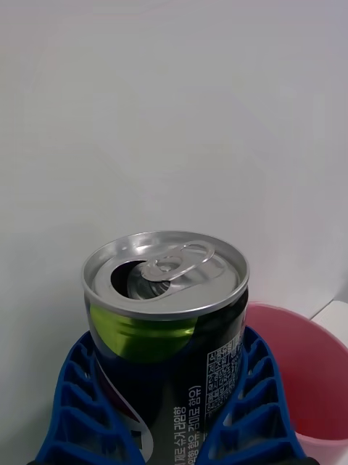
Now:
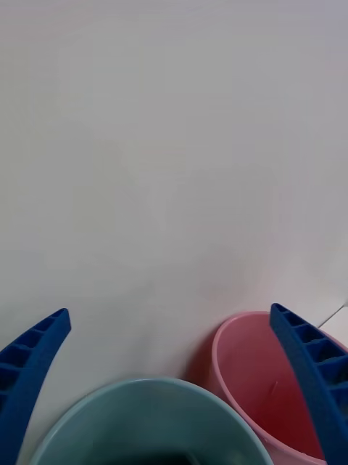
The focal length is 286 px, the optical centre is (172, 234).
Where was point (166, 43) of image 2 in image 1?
[169, 49]
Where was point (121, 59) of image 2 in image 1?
[128, 66]
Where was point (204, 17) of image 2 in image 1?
[205, 25]
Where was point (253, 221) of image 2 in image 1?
[248, 219]
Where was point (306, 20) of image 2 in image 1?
[299, 27]
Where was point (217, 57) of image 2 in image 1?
[217, 62]
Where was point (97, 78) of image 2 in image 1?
[105, 83]
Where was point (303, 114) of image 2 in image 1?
[296, 116]
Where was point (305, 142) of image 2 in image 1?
[298, 142]
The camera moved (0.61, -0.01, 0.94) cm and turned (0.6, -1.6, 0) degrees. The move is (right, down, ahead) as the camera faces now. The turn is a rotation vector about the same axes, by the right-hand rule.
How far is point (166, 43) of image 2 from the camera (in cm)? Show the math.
In image 1: (169, 49)
Lens distortion: small
Without the rotation = (169, 49) rotated by (-0.6, 1.6, 0) degrees = (177, 53)
Disparity in x = 177 − 166 = 11 px
Pixels from centre = 177 − 172 = 5 px
Depth = (focal length × move right − pixels from centre × move ahead) ÷ disparity = (286 × 0.61 − 5 × 0.94) ÷ 11 = (174.46 − 4.7) ÷ 11 = 169.76 ÷ 11 = 15.4 cm
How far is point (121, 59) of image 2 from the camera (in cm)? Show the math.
In image 1: (128, 66)
Lens distortion: small
Without the rotation = (128, 66) rotated by (-0.6, 1.6, 0) degrees = (136, 71)
Disparity in x = 136 − 121 = 15 px
Pixels from centre = 136 − 172 = -36 px
Depth = (focal length × move right − pixels from centre × move ahead) ÷ disparity = (286 × 0.61 − (-36) × 0.94) ÷ 15 = (174.46 − (-33.84)) ÷ 15 = 208.3 ÷ 15 = 13.9 cm
